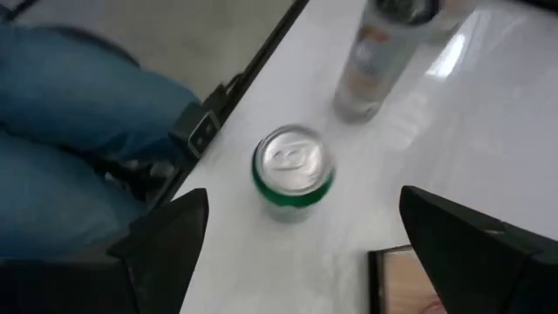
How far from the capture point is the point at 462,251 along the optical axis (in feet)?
0.244

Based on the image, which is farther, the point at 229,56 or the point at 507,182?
the point at 229,56

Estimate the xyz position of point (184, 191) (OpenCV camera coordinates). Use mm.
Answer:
(-109, 40, 326)

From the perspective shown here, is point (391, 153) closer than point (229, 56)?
Yes

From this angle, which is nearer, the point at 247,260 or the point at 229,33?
the point at 247,260

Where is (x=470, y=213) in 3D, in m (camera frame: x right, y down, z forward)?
(0.054, 0.016, 0.080)

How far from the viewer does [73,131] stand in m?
0.379

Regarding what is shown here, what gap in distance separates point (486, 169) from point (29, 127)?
0.580 meters

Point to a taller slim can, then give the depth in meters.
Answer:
(375,61), 0.250 meters

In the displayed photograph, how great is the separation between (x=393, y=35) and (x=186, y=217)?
0.212 m

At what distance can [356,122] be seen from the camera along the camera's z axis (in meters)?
0.350

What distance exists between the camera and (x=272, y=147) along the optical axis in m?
0.217

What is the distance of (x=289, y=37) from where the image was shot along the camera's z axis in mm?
405

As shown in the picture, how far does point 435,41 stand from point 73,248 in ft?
1.864

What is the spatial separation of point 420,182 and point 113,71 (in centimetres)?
42.1

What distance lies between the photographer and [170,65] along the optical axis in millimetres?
1355

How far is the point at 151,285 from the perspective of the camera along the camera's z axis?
6.9cm

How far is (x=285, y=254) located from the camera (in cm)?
30.2
